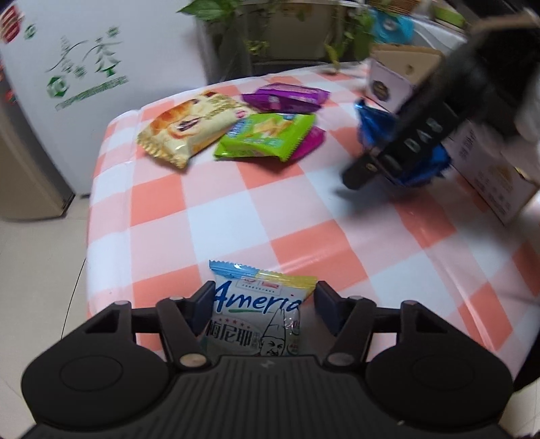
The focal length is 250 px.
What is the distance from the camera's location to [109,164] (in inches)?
10.40

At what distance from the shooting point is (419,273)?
0.525ft

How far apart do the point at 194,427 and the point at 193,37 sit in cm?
46.0

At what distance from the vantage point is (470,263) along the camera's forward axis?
15.9cm

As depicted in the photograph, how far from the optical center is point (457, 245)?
17.0 cm

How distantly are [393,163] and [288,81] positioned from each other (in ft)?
1.14

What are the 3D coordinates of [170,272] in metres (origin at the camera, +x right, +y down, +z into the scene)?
(-0.070, 0.033, 0.172)

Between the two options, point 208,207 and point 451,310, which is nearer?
point 451,310

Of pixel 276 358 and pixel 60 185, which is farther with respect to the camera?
pixel 60 185

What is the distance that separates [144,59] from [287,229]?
0.40m

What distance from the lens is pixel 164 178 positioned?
233 millimetres

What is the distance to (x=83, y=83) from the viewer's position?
343 millimetres

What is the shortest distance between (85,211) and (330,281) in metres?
0.75

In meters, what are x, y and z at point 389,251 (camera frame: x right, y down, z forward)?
(0.091, 0.018, 0.173)

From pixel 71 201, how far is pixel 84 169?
19.3 centimetres

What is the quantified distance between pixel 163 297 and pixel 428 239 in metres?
0.21

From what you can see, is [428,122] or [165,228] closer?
[428,122]

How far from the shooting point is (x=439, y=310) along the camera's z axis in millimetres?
141

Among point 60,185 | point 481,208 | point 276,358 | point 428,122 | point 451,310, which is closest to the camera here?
point 276,358

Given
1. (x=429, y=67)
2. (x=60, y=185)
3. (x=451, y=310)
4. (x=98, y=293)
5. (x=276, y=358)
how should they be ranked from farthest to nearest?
(x=60, y=185)
(x=429, y=67)
(x=98, y=293)
(x=451, y=310)
(x=276, y=358)

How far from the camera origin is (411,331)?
0.07 meters

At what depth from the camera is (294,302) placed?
137 millimetres

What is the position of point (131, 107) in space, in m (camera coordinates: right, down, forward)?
(-0.273, -0.239, 0.410)
